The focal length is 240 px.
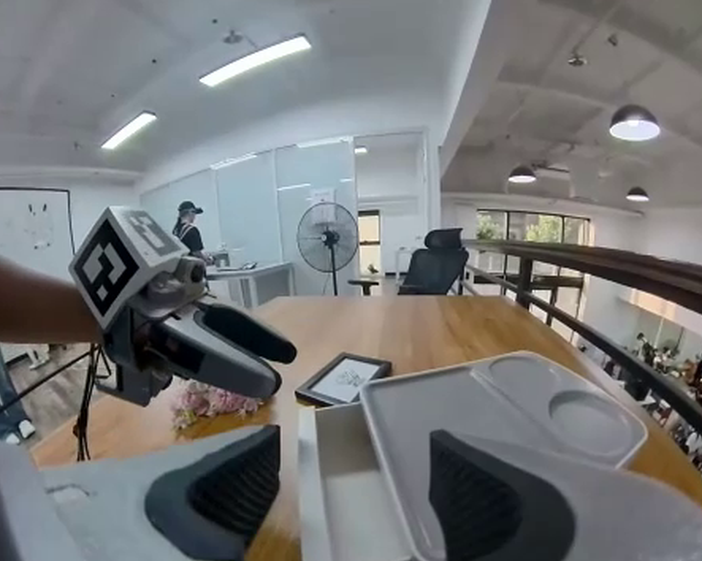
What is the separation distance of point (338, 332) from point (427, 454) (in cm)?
49.0

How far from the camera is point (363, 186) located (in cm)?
440.1

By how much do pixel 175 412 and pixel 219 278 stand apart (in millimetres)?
2789

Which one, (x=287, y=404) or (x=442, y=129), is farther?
(x=442, y=129)

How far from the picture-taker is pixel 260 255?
3575 mm

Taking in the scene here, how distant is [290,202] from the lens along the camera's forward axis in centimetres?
336.4

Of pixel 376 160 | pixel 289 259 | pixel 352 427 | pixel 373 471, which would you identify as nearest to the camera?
pixel 373 471

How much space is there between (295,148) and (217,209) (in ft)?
5.296

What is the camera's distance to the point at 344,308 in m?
0.851

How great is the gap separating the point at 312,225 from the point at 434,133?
6.539 feet

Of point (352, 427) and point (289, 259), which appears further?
point (289, 259)

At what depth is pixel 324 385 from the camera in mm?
381

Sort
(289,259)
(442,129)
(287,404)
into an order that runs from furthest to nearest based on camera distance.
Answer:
(289,259)
(442,129)
(287,404)

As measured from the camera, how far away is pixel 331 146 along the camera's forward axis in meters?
3.137

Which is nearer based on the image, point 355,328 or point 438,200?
point 355,328

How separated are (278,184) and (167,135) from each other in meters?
2.704

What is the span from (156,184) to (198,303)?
5579 mm

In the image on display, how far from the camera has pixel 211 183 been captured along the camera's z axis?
358.9 centimetres

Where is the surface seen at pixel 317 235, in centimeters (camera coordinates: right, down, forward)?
(-43.9, -60.5, 316.4)

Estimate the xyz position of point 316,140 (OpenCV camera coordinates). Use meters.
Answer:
(-0.476, -1.960, 3.124)

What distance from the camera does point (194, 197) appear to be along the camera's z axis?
12.178ft

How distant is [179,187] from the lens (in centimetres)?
375.9

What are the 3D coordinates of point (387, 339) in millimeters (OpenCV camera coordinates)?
(90, 145, 569)
